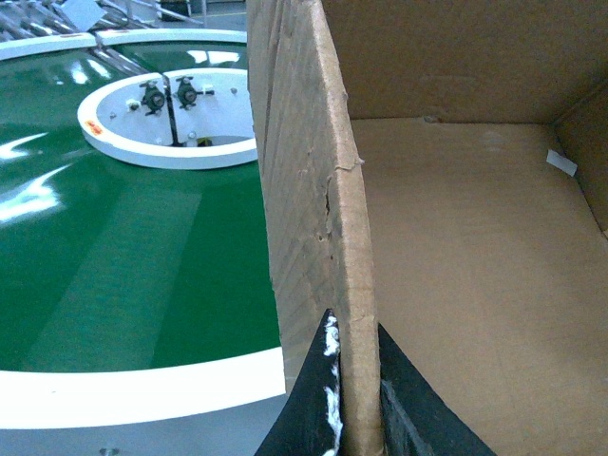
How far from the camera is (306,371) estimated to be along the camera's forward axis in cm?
7.1

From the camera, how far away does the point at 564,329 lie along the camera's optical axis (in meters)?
0.292

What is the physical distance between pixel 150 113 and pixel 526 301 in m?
1.229

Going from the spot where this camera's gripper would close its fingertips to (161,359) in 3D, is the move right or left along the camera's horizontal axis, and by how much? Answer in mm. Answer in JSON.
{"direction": "left", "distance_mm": 194}

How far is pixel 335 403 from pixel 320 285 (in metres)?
0.036

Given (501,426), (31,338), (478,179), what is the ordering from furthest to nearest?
(31,338) > (478,179) > (501,426)

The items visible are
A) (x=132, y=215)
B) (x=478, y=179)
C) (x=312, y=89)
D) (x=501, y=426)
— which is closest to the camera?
(x=312, y=89)

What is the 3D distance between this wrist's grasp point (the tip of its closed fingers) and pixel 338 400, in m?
0.032

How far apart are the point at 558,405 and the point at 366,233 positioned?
0.271 metres

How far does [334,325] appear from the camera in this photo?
82 millimetres

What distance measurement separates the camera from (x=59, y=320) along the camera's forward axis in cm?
51.6

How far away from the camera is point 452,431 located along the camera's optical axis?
6.3cm

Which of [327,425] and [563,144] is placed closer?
[327,425]

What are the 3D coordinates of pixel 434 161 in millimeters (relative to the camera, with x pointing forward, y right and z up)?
(335, 106, 66)

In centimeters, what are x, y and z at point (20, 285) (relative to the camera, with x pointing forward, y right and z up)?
(56.2, -43.0, -7.1)

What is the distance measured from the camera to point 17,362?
1.488 ft

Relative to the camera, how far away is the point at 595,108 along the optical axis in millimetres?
345

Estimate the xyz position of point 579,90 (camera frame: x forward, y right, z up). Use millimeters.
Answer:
(341, 237, 131)

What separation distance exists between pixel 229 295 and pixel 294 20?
0.483 meters

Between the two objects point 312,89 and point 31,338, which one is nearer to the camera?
point 312,89

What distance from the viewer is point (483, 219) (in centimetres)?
32.2

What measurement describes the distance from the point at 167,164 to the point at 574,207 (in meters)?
0.739

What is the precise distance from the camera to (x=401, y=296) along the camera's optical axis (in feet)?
0.905

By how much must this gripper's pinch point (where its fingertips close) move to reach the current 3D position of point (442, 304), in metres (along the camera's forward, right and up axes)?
(0.180, 0.085, -0.026)

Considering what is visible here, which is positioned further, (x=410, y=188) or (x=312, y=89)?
(x=410, y=188)

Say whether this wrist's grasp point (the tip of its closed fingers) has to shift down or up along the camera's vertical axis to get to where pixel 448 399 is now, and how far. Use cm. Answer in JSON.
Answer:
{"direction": "down", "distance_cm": 8.4}

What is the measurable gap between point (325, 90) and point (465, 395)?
0.238m
